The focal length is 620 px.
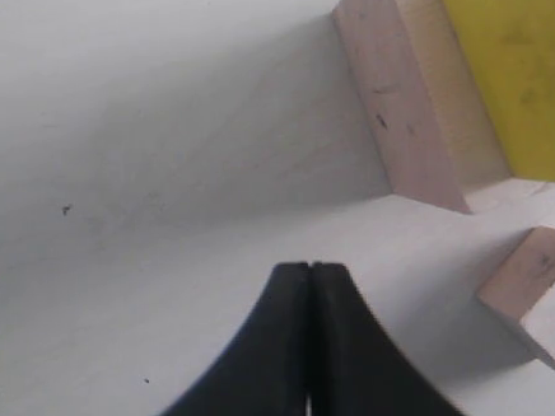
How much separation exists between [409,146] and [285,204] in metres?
0.061

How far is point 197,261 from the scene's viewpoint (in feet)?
0.803

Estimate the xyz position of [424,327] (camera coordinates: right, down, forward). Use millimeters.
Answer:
(59, 48, 255)

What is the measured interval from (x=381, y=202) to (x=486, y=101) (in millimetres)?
90

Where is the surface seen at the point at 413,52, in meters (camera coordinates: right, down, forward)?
(0.037, -0.043, 0.168)

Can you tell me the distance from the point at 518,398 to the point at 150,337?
0.490 ft

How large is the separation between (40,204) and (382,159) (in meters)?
0.130

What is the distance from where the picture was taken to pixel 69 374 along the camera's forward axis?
0.803 feet

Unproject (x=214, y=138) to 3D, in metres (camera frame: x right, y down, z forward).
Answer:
(-0.024, -0.027, 0.241)

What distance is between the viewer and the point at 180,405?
7.5cm

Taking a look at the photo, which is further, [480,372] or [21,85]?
[480,372]

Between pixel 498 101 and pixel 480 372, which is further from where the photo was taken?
pixel 480 372

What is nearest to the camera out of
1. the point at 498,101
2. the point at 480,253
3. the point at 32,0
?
the point at 498,101

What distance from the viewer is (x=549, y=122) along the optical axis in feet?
0.454

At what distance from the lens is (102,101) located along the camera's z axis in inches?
9.31

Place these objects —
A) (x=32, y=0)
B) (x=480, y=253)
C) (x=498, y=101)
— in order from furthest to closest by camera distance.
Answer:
(x=480, y=253), (x=32, y=0), (x=498, y=101)

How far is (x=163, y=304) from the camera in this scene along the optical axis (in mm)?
245

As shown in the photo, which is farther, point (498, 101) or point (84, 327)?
point (84, 327)

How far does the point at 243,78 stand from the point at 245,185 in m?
0.042

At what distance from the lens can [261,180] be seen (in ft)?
0.801

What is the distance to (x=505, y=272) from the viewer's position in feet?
0.816

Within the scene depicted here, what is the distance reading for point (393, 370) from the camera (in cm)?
8.2

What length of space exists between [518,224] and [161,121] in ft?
0.490
